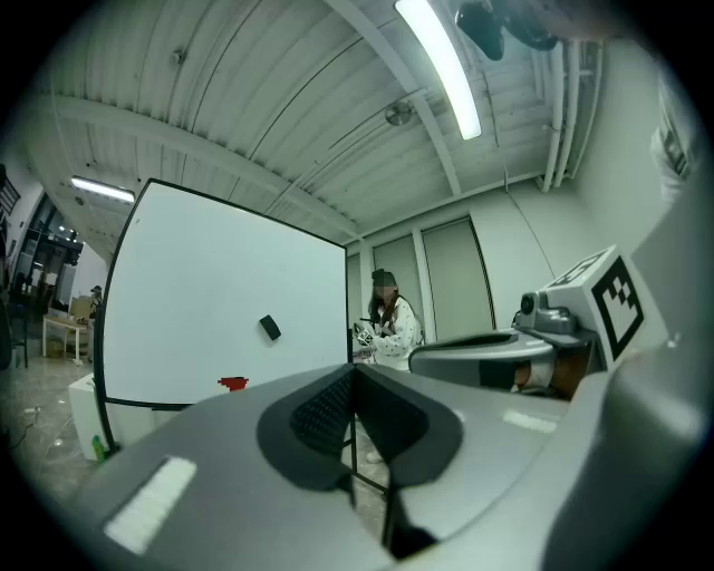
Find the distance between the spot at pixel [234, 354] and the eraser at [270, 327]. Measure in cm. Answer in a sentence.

Going straight from the spot at pixel [234, 354] to the eraser at [270, 327] covers 17.8 centimetres.

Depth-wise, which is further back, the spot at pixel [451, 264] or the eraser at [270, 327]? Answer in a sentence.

In this photo, of the spot at pixel [451, 264] and the eraser at [270, 327], the more distant one is the spot at pixel [451, 264].

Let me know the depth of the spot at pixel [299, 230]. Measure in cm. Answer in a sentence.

Seen from the camera, the spot at pixel [299, 230] lies at a depth of 86.9 centimetres.

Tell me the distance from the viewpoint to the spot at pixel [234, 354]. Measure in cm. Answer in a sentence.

The spot at pixel [234, 354] has a depth from the camera of 52.6 centimetres.

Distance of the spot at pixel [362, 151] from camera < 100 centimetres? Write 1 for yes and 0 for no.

0

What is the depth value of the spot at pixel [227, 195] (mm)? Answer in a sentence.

The depth of the spot at pixel [227, 195] is 1771 millimetres.

